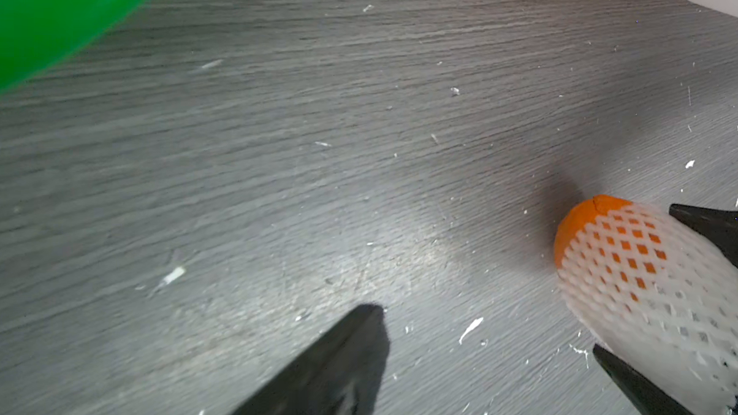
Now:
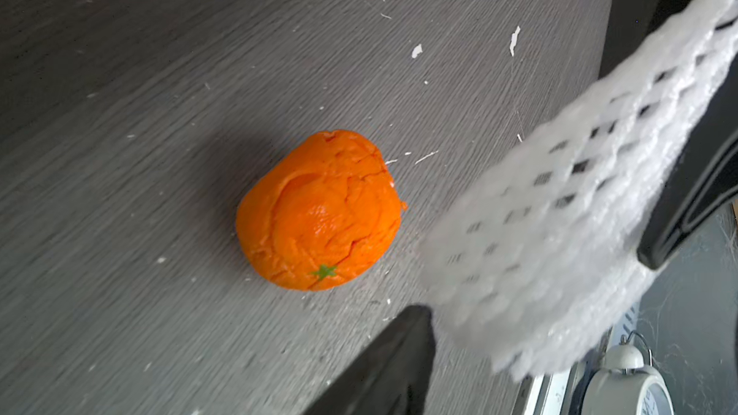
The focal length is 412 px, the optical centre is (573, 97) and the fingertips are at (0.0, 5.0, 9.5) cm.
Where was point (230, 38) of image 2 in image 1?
[622, 97]
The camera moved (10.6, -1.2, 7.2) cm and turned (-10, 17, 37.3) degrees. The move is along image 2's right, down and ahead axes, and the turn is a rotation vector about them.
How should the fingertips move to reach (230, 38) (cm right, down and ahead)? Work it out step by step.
Match in image 1: (622, 97)
Lens distortion: small
Without the rotation = (622, 97) rotated by (10, -17, -37.3) degrees = (473, 37)
Parallax in x = 473 - 230 = 243 px
Pixels from centre = 473 - 573 = -100 px
Depth = (focal length × move right - pixels from centre × move ahead) / parallax = (412 × 10.6 - (-100) × 7.2) / 243 = (4367.2 - (-720)) / 243 = 5087.2 / 243 = 20.9 cm
Right of the camera ≈ -17.5 cm
Down from the camera ≈ -2.8 cm
From the fingertips = (right, down, depth) - fingertips = (-17.5, -2.8, 20.9) - (0.0, 5.0, 9.5) = (-17.5, -7.8, 11.4) cm
Between the fingers? no
